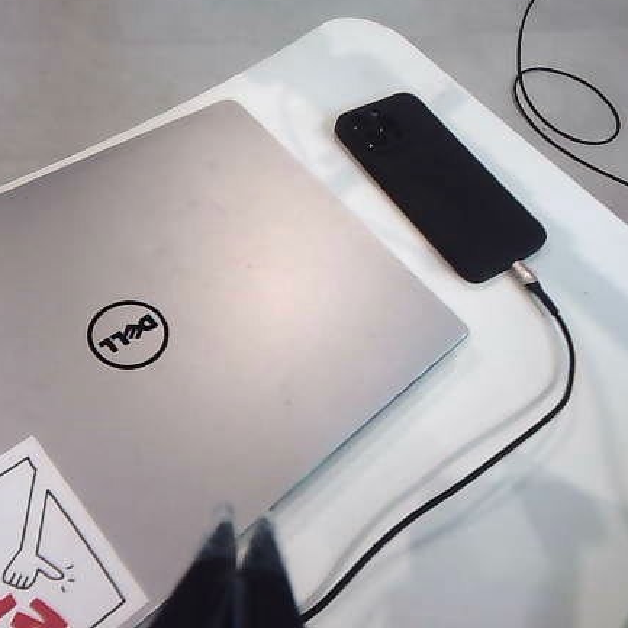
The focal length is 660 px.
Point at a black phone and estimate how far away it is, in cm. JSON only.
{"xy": [434, 179], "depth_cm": 46.3}
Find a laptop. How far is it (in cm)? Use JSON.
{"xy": [167, 309], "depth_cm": 35.2}
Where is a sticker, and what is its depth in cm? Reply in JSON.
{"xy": [6, 551], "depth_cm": 27.3}
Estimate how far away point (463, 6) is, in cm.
186.2
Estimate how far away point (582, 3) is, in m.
2.010
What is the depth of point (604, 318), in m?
0.444
